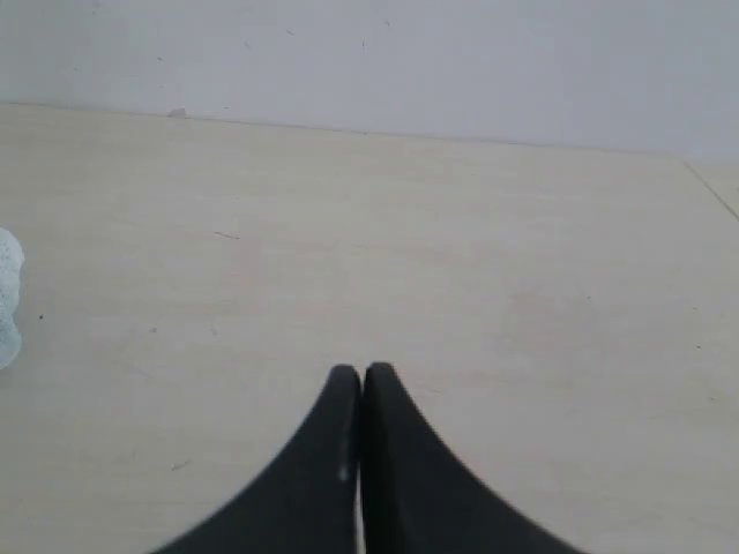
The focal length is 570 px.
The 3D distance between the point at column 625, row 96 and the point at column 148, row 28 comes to 20.2 inches.
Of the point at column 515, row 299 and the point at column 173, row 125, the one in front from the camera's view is the point at column 515, row 299.
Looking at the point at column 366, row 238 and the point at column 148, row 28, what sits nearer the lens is the point at column 366, row 238.
